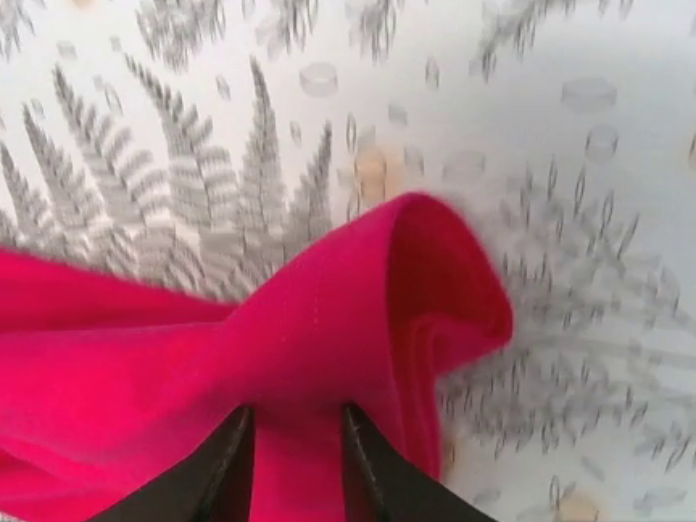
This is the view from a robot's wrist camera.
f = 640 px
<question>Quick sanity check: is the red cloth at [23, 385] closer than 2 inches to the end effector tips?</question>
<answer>No.</answer>
